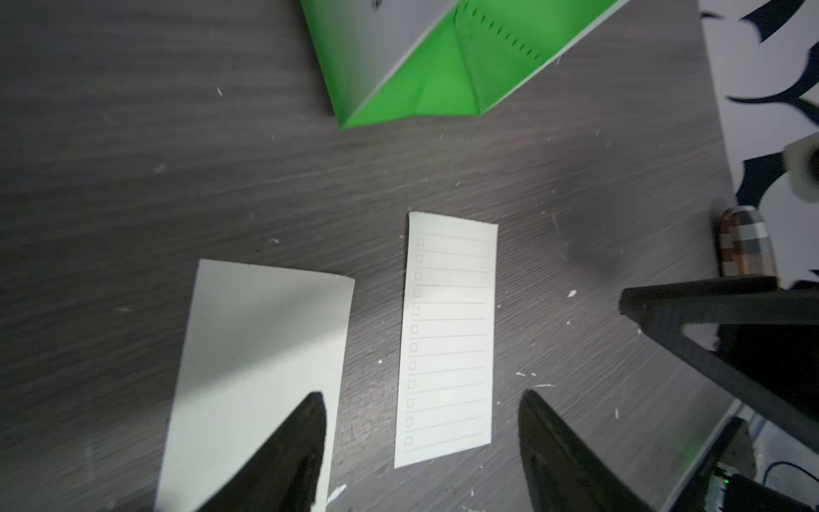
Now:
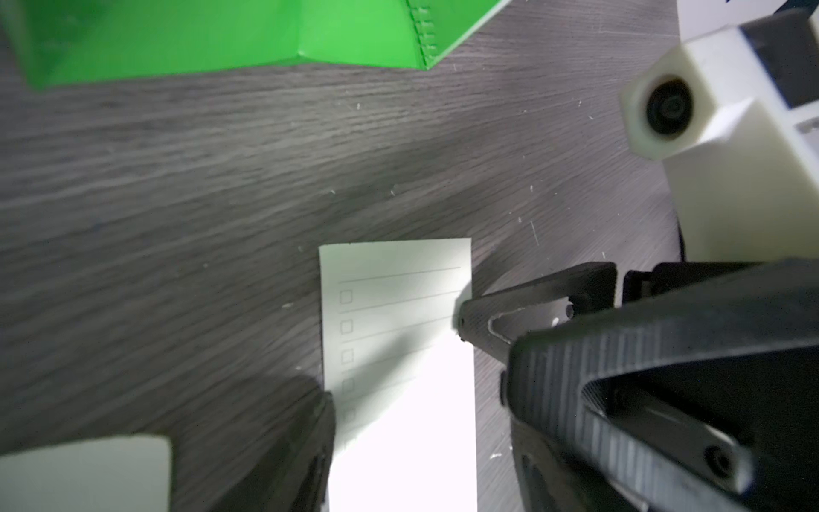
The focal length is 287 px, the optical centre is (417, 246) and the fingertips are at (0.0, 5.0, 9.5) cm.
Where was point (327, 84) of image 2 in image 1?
[426, 125]
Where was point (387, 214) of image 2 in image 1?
[454, 196]
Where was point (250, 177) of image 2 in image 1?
[390, 169]
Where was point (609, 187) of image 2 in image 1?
[627, 198]
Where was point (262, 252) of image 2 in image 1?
[393, 207]
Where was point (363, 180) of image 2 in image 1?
[442, 176]
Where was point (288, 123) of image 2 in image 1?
[407, 145]
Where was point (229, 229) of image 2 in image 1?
[380, 194]
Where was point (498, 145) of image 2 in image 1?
[528, 161]
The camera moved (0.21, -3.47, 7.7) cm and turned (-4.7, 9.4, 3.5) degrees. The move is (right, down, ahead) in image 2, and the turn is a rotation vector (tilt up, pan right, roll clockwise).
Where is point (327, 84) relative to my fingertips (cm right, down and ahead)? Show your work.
Same point in image 1: (426, 125)
Lens distortion: small
Corrected for the turn = (426, 125) rotated by (4.7, -9.4, -3.5) degrees = (370, 96)
Shift in x = 370 - 327 = 43 px
Pixels from centre = 370 - 417 = -47 px
Depth = (focal length × move right - pixels from centre × move ahead) / shift = (287 × 0.21 - (-47) × 7.7) / 43 = (60.27 - (-361.9)) / 43 = 422.17 / 43 = 9.8 cm
Right of the camera ≈ -3.1 cm
Down from the camera ≈ -5.2 cm
From the fingertips = (right, down, depth) - fingertips = (-3.1, -5.2, 9.8) - (0.0, 5.0, 9.5) = (-3.1, -10.2, 0.3) cm
Is that point where the fingertips would close? no
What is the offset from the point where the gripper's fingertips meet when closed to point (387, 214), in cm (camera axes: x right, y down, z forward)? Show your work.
Same point in image 1: (454, 196)
Lens distortion: small, but non-square pixels can throw off triangulation
Depth by eye ≈ 10.8 cm
Right of the camera = (x - centre x) × depth / focal length = (387 - 417) × 10.8 / 287 = -1.1 cm
Down from the camera = (y - centre y) × depth / focal length = (214 - 246) × 10.8 / 287 = -1.2 cm
From the fingertips = (right, down, depth) - fingertips = (-1.1, -1.2, 10.8) - (0.0, 5.0, 9.5) = (-1.1, -6.2, 1.3) cm
Is that point where the fingertips would close? no
